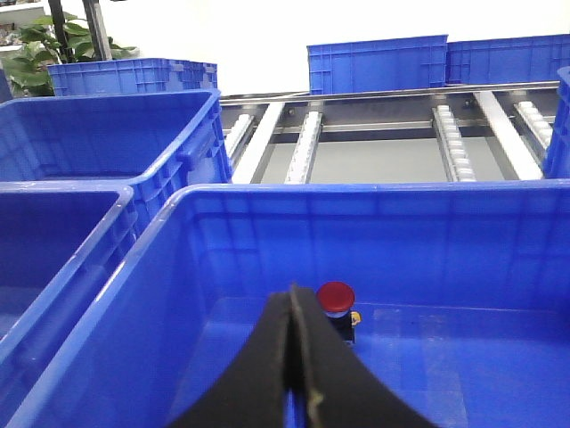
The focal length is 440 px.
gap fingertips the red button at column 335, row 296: 0.328 m.
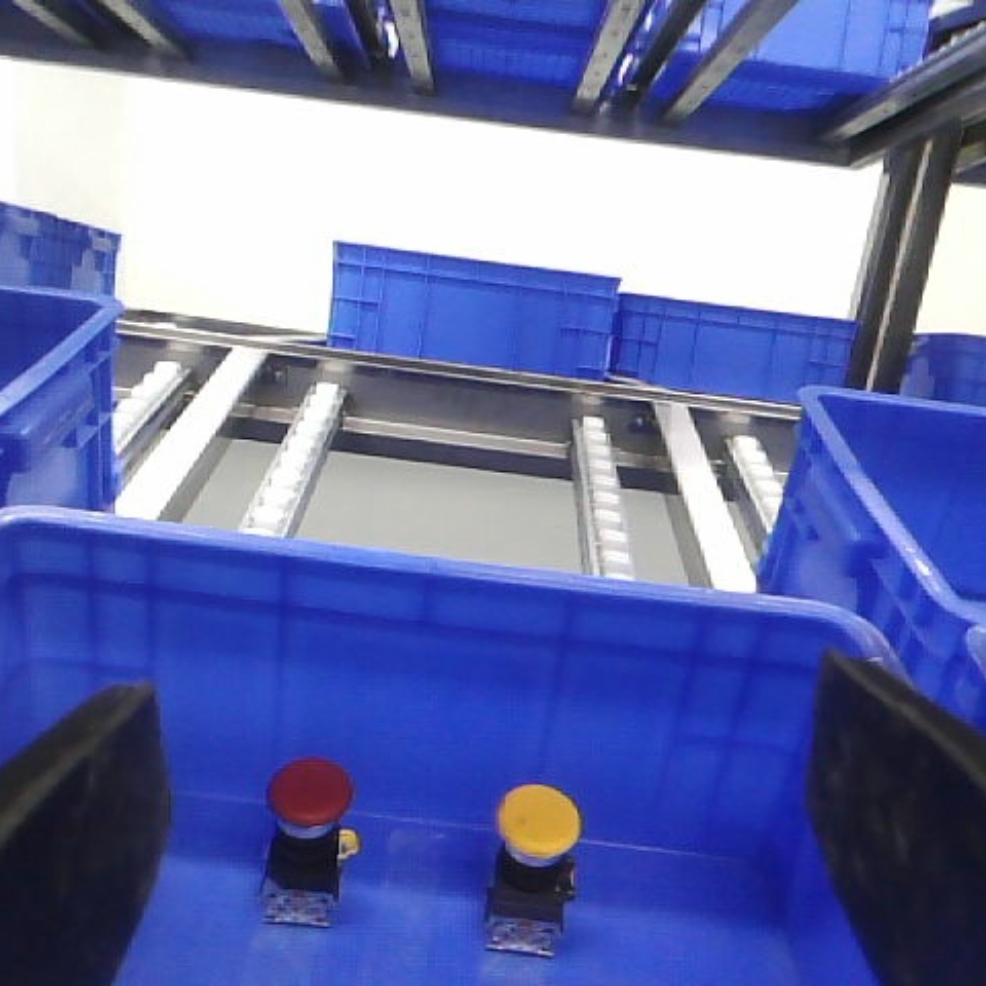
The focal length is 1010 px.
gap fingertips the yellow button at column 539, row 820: 0.368 m.
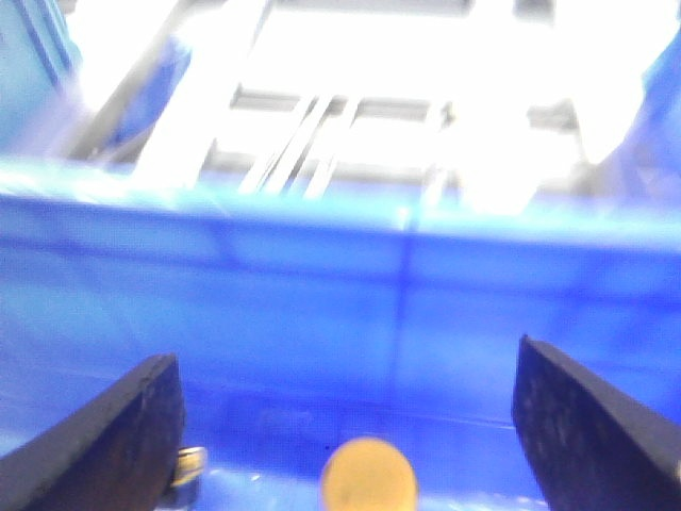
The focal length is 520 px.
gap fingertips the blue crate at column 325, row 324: 0.144 m.
